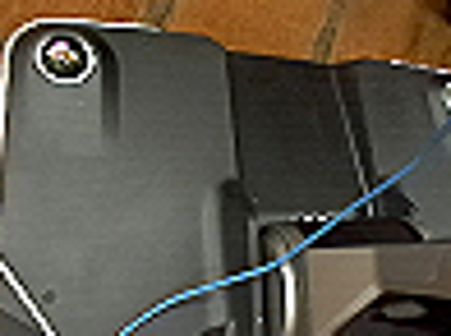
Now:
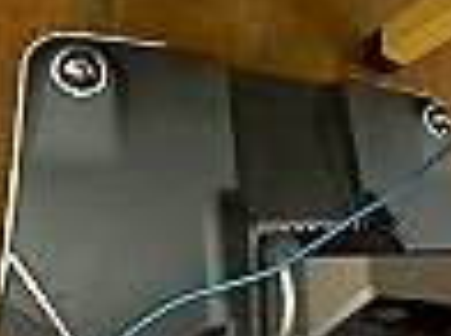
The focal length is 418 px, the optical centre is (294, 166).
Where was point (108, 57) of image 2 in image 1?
[94, 43]
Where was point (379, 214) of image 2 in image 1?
[395, 200]
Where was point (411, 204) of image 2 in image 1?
[431, 189]
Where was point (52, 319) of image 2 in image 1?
[38, 320]
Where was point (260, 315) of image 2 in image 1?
[262, 312]
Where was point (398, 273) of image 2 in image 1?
[407, 265]
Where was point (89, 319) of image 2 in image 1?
[78, 320]
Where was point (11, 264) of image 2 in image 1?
out of view
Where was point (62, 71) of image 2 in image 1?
[44, 58]
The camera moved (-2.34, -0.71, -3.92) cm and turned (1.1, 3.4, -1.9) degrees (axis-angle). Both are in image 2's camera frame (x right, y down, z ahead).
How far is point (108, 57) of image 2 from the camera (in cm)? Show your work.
Same point in image 1: (94, 43)
Lens distortion: small
Without the rotation = (94, 43) rotated by (-1.1, -3.4, 1.9) degrees = (68, 41)
Disparity in x = 68 − 108 = -40 px
Pixels from centre = 68 − 294 = -226 px
Depth = (focal length × move right − pixels from centre × move ahead) / disparity = (418 × (-2.34) − (-226) × (-3.92)) / (-40) = (-978.12 − 885.92) / (-40) = -1864.04 / (-40) = 46.6 cm
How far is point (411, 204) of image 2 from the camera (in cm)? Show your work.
Same point in image 1: (431, 189)
Lens distortion: small
Without the rotation = (431, 189) rotated by (-1.1, -3.4, 1.9) degrees = (403, 201)
Disparity in x = 403 − 411 = -8 px, too small to triangulate
Depth by eye ≈ 63.6 cm
